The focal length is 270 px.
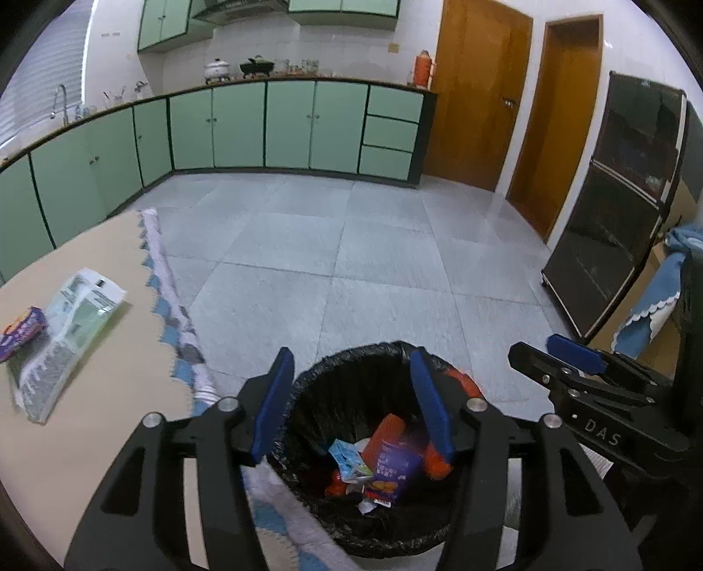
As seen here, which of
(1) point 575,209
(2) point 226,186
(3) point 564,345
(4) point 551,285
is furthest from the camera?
(2) point 226,186

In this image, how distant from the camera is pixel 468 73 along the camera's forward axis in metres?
1.686

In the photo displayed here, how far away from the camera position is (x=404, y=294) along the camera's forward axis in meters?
1.035

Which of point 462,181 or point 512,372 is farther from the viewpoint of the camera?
point 462,181

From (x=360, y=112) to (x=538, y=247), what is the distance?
157.1 centimetres

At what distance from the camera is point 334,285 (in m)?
1.026

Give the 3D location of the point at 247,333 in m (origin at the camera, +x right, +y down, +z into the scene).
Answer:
(-0.340, 0.142, 0.803)

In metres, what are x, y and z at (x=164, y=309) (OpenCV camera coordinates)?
(-0.158, 0.017, 0.183)

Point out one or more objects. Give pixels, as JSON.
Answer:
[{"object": "tan table", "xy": [101, 417]}, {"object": "clear green-printed plastic packet", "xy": [75, 325]}, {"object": "black-lined round bin", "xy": [308, 505]}]

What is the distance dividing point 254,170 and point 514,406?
2244 millimetres

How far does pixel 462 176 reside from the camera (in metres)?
2.373

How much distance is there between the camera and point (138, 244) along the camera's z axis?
24.1 centimetres

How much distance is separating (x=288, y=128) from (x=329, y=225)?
0.989 m

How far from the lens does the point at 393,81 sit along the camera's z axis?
1.835m

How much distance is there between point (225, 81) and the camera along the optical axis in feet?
4.894

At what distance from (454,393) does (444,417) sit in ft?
0.045

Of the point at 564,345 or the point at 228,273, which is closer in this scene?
the point at 564,345

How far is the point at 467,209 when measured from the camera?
1.845 metres
